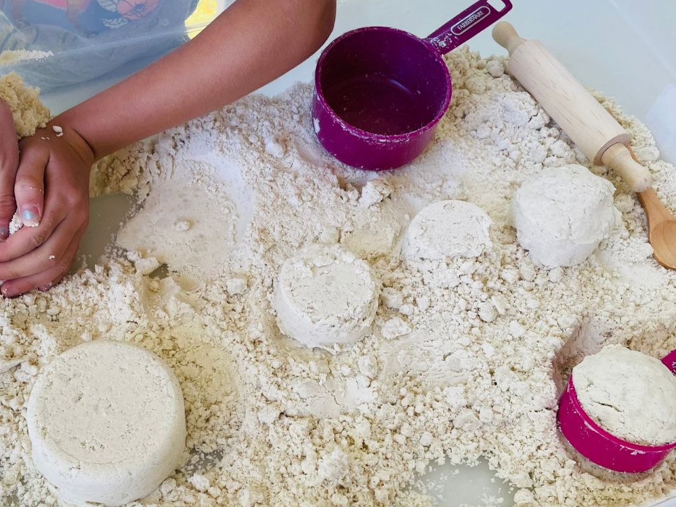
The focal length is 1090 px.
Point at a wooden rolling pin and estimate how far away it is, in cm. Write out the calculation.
Pixel: (572, 106)
Opposite edges: (497, 24), (647, 187)
Span in pixels = √((647 − 497)² + (187 − 24)²) = 222 px
Real span ≈ 16.9 cm
Distance from the camera = focal length × real span ÷ span in pixels = 1090 × 16.9 ÷ 222 = 83.0 cm
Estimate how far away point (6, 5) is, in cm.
83.6
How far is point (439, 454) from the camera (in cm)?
72.0
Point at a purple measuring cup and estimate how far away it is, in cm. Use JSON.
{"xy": [390, 87], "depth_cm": 85.8}
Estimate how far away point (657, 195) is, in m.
0.82
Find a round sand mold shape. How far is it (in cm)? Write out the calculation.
Pixel: (106, 422)
Opposite edges: (88, 502), (122, 343)
Span in pixels = √((122 − 88)² + (502 − 343)²) = 163 px
Real span ≈ 10.1 cm
Distance from the camera = focal length × real span ÷ span in pixels = 1090 × 10.1 ÷ 163 = 67.5 cm
